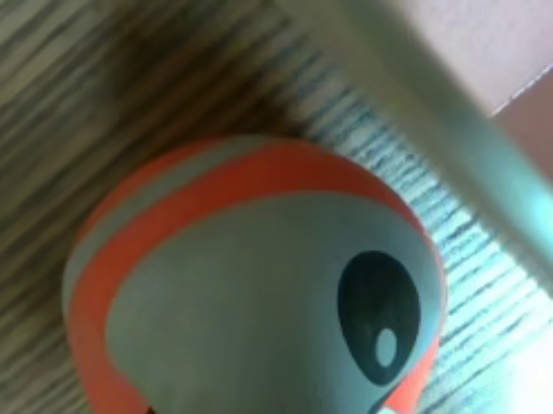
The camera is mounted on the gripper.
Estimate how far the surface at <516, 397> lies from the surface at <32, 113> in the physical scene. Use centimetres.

9.9 centimeters

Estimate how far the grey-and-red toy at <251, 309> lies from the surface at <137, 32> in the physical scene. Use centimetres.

5.4 centimeters

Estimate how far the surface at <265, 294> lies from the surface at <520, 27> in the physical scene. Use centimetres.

6.4 centimeters

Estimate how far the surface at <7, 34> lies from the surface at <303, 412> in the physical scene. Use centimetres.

7.3 centimeters

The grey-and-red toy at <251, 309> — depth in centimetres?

7.9 centimeters

